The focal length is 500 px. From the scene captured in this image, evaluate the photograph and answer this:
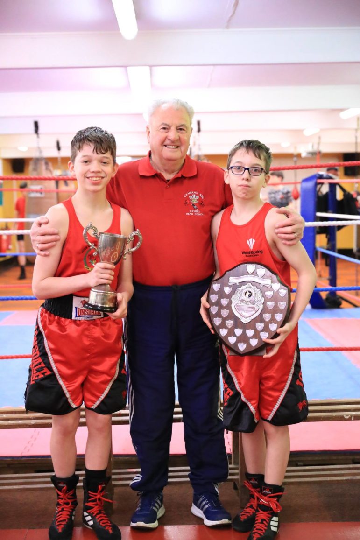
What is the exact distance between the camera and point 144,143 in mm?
10484

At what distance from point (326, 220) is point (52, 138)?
20.8 ft

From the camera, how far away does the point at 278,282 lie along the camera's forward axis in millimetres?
1552

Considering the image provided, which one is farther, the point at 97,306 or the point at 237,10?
the point at 237,10

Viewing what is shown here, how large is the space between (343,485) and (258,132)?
9082 millimetres

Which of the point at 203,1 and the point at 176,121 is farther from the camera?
the point at 203,1

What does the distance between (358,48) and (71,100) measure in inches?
154

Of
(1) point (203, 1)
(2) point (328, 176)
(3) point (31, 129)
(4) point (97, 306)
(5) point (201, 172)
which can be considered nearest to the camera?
(4) point (97, 306)

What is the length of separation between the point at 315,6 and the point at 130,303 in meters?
3.49

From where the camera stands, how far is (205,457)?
180 cm

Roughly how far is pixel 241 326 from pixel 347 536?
788mm

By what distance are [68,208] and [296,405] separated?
963 millimetres

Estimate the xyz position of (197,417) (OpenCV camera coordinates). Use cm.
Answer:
(6, 53, 179)

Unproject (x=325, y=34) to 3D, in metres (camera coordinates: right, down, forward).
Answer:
(1.35, -2.18, 4.66)

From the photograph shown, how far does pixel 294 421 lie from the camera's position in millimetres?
1601

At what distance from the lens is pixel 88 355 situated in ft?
5.23

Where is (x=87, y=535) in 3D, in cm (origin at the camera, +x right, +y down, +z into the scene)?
(-31, 88, 167)

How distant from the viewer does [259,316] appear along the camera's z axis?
1.57 meters

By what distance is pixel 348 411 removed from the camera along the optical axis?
6.40 feet

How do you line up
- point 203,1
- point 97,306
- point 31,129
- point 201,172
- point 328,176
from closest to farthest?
point 97,306 < point 201,172 < point 203,1 < point 328,176 < point 31,129

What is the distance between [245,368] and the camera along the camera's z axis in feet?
5.24

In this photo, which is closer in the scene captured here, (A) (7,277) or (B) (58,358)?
(B) (58,358)

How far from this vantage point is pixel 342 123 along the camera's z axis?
8.70 metres
